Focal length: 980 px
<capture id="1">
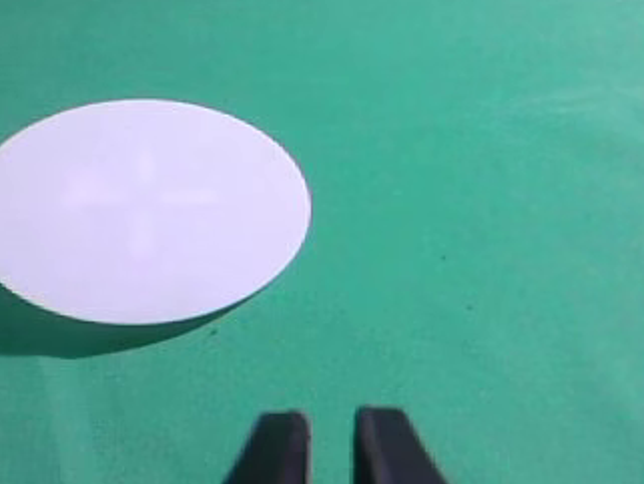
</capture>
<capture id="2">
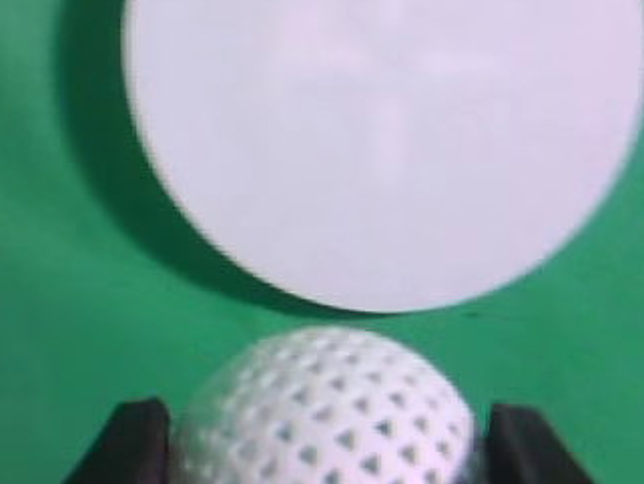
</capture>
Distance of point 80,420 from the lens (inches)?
10 inches

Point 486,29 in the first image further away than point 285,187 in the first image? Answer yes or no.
yes

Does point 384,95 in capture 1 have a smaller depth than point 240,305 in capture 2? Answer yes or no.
no

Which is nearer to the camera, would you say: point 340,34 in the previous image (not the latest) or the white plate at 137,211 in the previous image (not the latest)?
the white plate at 137,211 in the previous image (not the latest)

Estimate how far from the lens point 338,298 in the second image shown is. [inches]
9 inches

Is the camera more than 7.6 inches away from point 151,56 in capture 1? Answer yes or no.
yes

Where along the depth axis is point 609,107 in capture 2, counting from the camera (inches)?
9 inches

